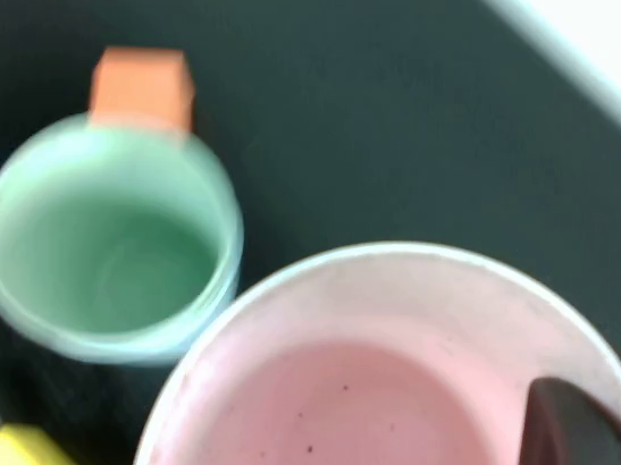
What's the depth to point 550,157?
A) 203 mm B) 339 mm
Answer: B
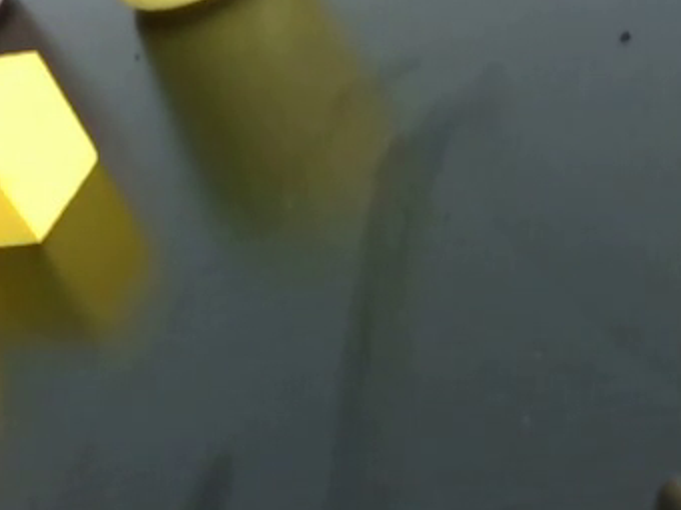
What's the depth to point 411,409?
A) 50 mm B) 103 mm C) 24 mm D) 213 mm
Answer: D
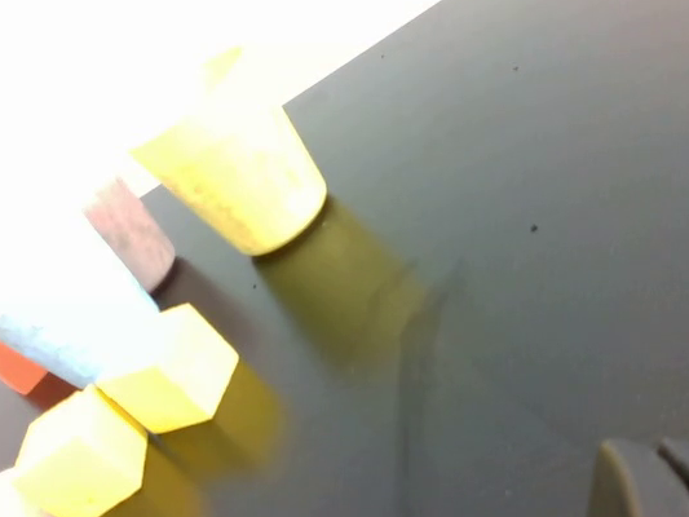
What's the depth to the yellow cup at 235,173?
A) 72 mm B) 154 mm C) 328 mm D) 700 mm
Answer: C
